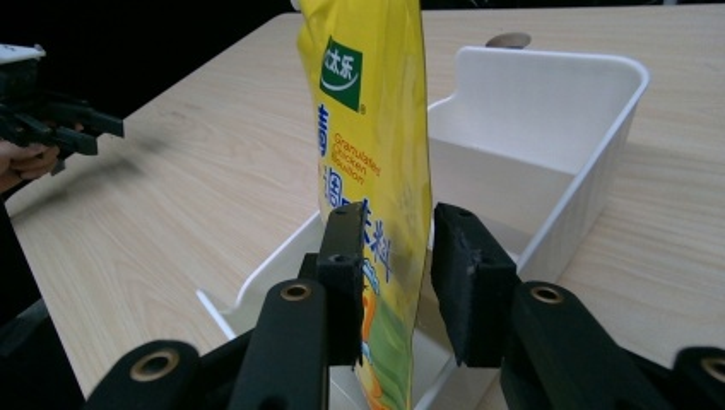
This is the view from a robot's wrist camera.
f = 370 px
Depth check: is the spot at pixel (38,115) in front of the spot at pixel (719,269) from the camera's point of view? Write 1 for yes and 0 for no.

0

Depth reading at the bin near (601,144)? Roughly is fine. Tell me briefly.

Looks like 162 mm.

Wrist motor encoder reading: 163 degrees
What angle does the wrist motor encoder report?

163 degrees

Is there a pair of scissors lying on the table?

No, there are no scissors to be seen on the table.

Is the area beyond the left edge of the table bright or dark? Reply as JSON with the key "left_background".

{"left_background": "dark"}

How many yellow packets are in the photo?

There is one yellow packet.

